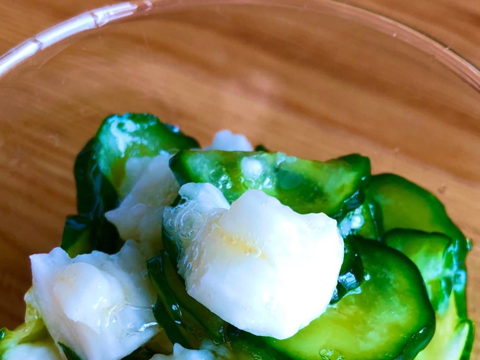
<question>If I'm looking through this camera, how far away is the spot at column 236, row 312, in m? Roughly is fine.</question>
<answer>That's 0.17 m.</answer>
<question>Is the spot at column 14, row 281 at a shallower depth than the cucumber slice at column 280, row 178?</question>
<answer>No</answer>
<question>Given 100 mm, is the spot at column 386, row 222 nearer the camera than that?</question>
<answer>No</answer>
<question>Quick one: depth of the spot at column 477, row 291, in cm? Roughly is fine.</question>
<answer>Estimated at 22 cm.</answer>
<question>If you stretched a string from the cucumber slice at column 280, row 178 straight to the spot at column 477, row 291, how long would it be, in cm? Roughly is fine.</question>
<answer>Estimated: 5 cm.</answer>
